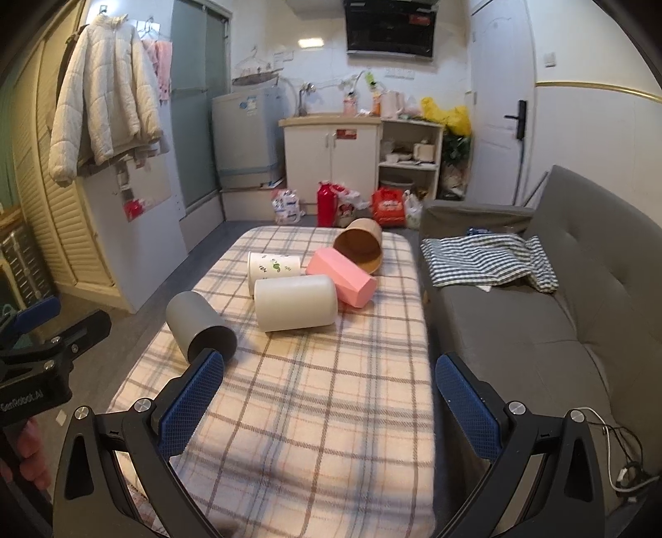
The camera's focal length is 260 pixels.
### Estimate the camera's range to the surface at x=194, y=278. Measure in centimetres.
134.9 cm

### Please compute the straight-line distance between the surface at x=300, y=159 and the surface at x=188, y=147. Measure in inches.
33.8 in

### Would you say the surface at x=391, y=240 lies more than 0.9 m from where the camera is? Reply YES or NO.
NO

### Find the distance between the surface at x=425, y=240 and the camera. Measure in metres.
0.951 m

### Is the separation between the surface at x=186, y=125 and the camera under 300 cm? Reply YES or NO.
YES

